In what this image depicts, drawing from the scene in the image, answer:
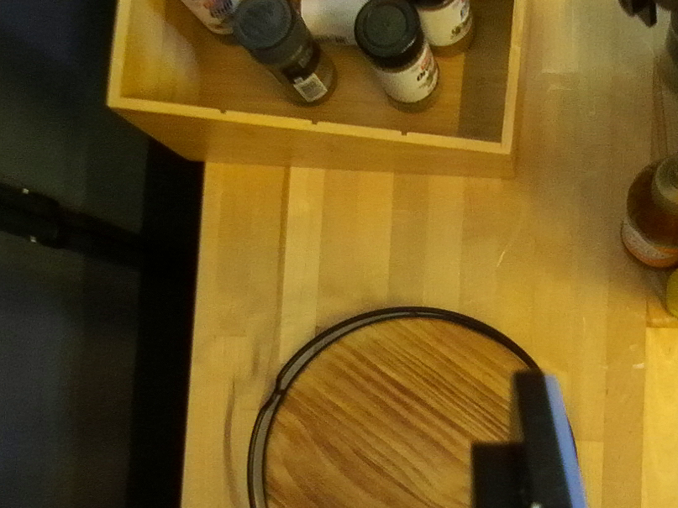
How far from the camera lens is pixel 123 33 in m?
0.64

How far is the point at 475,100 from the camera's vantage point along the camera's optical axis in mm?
688

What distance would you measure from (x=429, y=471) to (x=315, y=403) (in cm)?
10.0

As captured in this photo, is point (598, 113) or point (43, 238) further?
point (43, 238)

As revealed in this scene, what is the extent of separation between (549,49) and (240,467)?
1.330 feet

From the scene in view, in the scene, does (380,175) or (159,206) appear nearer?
(380,175)

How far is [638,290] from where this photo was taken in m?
0.64

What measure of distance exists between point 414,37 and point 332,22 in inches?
4.30

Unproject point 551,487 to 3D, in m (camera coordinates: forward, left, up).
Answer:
(0.109, -0.027, -0.030)

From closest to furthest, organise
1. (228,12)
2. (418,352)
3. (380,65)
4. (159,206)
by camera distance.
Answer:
(380,65) < (418,352) < (228,12) < (159,206)

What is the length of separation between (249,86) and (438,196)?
0.18 meters

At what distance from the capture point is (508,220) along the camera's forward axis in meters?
0.67

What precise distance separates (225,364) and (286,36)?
259 millimetres

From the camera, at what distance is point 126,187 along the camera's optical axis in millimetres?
947

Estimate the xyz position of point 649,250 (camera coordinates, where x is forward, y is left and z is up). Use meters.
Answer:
(0.579, -0.210, 0.003)

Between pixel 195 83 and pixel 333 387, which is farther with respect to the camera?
pixel 195 83

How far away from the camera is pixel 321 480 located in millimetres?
649

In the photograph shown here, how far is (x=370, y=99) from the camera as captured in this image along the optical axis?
27.98 inches

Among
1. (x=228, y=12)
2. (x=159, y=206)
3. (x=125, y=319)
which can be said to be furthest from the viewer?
(x=159, y=206)

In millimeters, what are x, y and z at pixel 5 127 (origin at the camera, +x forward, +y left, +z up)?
(778, 271, 102)

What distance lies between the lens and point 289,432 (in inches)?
26.06

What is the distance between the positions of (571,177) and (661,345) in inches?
5.69

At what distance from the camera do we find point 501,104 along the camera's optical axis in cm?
68.1
